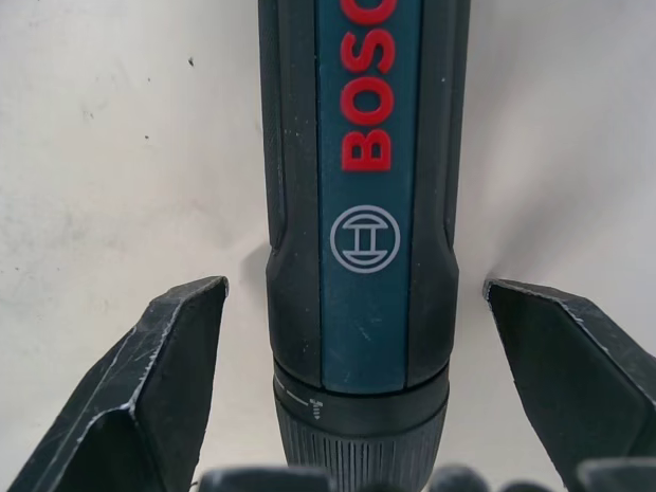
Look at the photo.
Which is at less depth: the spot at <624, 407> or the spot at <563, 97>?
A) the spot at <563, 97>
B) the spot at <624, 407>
B

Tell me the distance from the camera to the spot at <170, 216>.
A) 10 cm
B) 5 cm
A

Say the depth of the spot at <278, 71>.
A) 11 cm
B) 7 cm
B

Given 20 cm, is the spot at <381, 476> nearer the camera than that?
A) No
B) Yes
B

